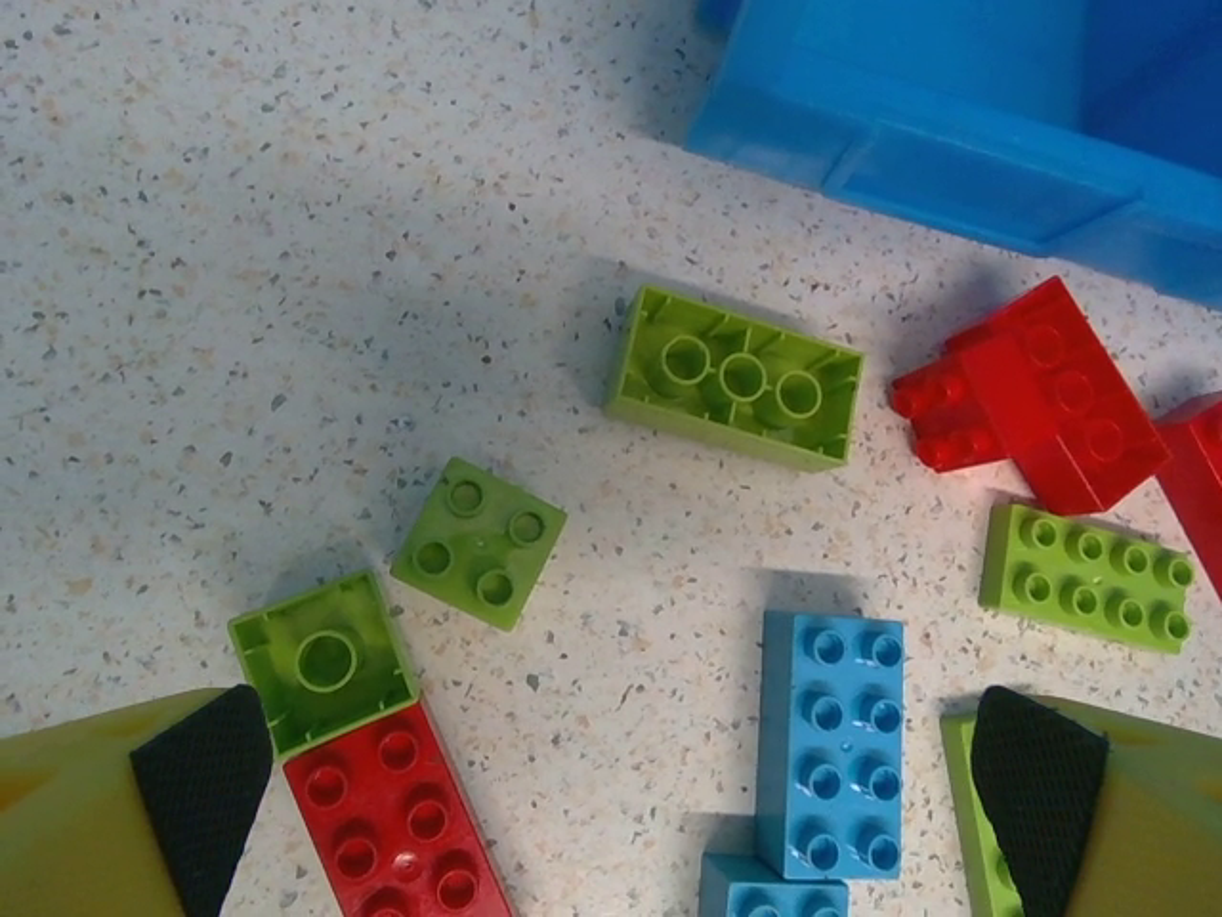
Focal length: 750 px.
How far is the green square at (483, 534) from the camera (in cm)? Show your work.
Physical size ≈ 3.1 cm
Edges: (450, 602), (509, 484)
Size in the image = √((509 − 450)² + (602 − 484)²) = 132 px
Distance from the camera = focal length × physical size / size in the image = 750 × 3.1 / 132 = 17.6 cm
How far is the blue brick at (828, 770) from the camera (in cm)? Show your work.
Physical size ≈ 6.1 cm
Edges: (827, 878), (831, 618)
Size in the image = √((831 − 827)² + (878 − 618)²) = 260 px
Distance from the camera = focal length × physical size / size in the image = 750 × 6.1 / 260 = 17.6 cm
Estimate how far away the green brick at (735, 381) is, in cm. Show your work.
Physical size ≈ 6.3 cm
Edges: (625, 349), (853, 416)
Size in the image = √((853 − 625)² + (416 − 349)²) = 238 px
Distance from the camera = focal length × physical size / size in the image = 750 × 6.3 / 238 = 19.9 cm
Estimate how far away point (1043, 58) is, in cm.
25.7
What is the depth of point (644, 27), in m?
0.229
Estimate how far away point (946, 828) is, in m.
0.208
